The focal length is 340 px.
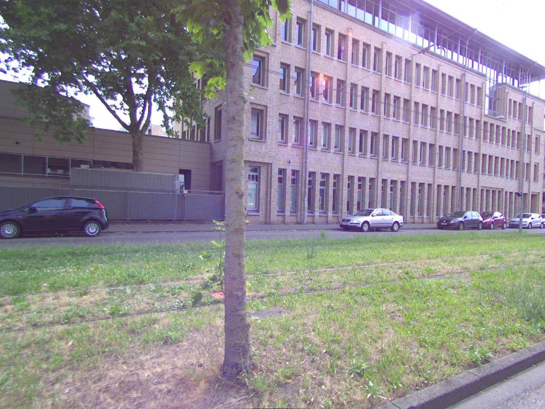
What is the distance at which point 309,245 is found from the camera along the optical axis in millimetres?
10500

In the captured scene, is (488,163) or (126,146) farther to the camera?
(488,163)

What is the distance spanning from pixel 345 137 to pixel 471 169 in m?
17.8

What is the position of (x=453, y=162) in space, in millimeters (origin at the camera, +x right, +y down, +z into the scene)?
(17929, -4045, 33075)

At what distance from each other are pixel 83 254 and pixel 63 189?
34.2ft

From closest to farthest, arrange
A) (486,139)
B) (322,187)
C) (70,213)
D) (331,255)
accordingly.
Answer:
(331,255) → (70,213) → (322,187) → (486,139)

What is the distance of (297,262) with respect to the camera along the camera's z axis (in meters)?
7.67

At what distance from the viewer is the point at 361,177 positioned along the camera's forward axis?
26.8 m

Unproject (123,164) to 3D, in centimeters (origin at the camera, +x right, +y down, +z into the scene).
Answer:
(-905, -232, 2044)

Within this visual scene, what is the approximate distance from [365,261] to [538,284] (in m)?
3.42

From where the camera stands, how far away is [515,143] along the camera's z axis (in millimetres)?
39489

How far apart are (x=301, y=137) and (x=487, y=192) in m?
25.2

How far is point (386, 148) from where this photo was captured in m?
27.9

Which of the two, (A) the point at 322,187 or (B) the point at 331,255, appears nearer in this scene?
(B) the point at 331,255

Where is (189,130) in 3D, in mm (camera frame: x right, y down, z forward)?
(-6765, -5782, 27353)

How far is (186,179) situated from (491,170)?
33.3 metres

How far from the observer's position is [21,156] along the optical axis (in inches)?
709

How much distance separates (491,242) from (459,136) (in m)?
22.9

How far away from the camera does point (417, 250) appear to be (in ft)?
33.1

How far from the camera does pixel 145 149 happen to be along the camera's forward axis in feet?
69.1

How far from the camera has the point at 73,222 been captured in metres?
12.5

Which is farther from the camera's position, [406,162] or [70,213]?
[406,162]

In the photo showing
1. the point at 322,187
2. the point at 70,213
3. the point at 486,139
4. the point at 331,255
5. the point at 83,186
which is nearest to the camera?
the point at 331,255
